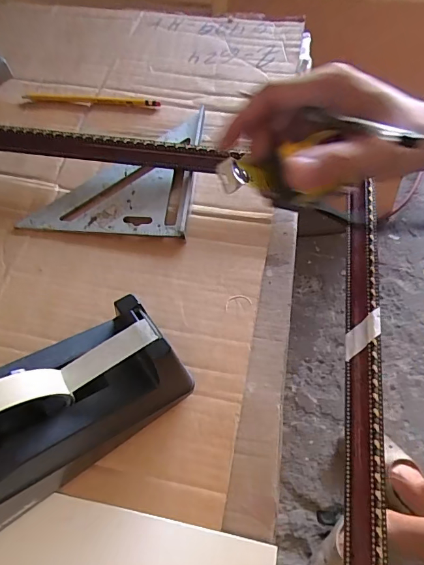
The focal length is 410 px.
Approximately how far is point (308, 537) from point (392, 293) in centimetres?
70.9

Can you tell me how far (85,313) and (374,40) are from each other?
3.787ft

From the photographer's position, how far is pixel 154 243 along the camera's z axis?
0.421 m

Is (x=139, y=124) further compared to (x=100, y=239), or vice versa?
(x=139, y=124)

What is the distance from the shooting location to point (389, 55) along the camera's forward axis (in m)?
1.148

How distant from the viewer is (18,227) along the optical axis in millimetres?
436

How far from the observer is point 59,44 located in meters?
0.601

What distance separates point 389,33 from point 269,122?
107.5 centimetres

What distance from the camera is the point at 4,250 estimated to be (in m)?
0.423

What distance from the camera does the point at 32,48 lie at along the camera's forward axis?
0.594m

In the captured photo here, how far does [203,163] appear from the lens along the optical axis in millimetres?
431

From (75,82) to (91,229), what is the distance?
26.2 cm

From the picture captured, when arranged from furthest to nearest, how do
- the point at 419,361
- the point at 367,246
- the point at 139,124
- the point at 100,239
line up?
the point at 419,361
the point at 139,124
the point at 100,239
the point at 367,246

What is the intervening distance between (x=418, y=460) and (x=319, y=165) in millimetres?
1041

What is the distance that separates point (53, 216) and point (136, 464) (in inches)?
10.49

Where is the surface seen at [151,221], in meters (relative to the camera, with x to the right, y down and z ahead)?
(-0.063, -0.064, 0.427)

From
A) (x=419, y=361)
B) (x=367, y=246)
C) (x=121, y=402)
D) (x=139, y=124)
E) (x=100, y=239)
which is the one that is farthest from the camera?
(x=419, y=361)

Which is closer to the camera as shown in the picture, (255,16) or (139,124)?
(139,124)

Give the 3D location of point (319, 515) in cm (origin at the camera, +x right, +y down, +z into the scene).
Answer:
(26.0, 56.2, 98.0)

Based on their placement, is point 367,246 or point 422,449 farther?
point 422,449

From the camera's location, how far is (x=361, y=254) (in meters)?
0.372

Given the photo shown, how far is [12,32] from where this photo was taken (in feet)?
1.986

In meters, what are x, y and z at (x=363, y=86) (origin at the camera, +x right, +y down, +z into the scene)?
(0.092, -0.119, 0.247)
